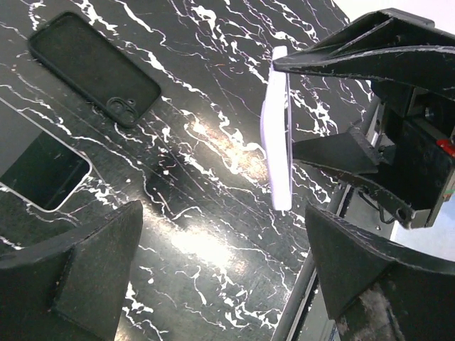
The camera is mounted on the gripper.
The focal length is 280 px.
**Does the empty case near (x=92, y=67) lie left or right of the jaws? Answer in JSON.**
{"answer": "left"}

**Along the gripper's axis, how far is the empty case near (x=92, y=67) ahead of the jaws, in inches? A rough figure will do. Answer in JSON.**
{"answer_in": 9}

